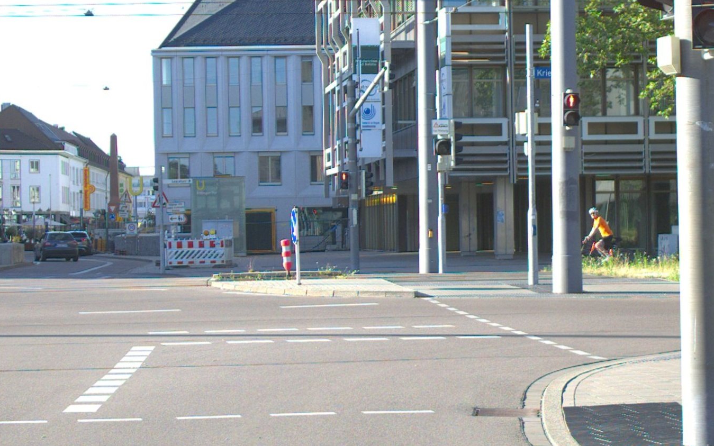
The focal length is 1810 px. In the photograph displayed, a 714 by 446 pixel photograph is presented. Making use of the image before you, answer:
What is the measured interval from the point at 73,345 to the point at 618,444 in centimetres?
1001

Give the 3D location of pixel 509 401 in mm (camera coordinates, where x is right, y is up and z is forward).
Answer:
(1213, -1408, 14420)

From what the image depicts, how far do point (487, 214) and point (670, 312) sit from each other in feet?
161

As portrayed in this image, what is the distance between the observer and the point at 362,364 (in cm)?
1809

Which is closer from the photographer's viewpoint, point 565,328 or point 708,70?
point 565,328

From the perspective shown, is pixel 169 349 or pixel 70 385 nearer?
pixel 70 385

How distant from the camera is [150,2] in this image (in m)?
36.9

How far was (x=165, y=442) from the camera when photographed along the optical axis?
39.1 ft

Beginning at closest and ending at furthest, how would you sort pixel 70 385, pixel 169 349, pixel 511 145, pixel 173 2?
pixel 70 385 → pixel 169 349 → pixel 173 2 → pixel 511 145

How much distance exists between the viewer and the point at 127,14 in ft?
122

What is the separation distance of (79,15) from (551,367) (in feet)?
70.2

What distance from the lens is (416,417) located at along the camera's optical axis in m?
13.4

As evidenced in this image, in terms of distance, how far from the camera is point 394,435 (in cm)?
1235

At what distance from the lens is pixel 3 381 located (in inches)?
642

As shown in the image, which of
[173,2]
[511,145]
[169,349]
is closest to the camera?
[169,349]

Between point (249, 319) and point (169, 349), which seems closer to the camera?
point (169, 349)

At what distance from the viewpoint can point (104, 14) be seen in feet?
121

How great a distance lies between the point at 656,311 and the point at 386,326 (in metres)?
4.31

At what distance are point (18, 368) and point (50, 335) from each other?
14.3ft

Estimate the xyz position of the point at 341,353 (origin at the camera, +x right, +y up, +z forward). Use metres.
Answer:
(-0.17, -1.39, 19.45)

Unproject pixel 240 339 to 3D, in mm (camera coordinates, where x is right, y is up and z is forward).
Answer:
(-1369, -1350, 21188)

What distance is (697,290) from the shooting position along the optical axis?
29.7m

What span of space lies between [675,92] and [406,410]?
49.9 m
